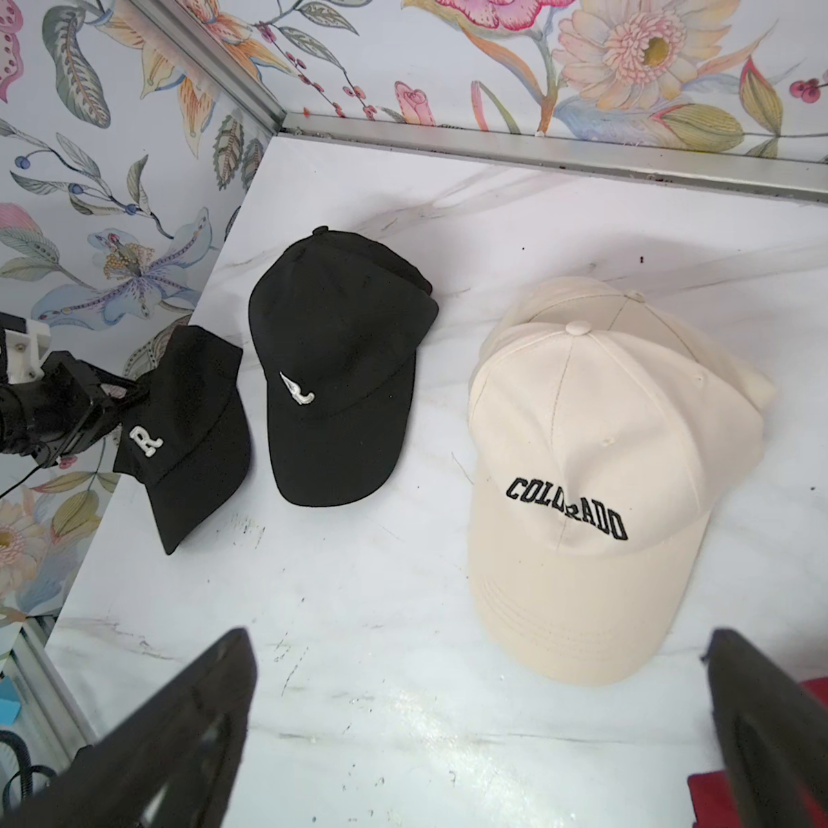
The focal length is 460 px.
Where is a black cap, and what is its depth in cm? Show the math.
Position in the image: (344, 312)
Endpoints: (292, 502), (361, 236)
Size in pixels = sqrt((361 - 292)**2 + (502 - 236)**2) = 275 px
True size ~ 24.1 cm
Distance from the camera = focal length * true size / size in pixels = 460 * 24.1 / 275 = 40.3 cm
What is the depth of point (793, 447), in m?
0.308
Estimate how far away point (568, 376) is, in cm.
26.6
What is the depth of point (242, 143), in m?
0.666
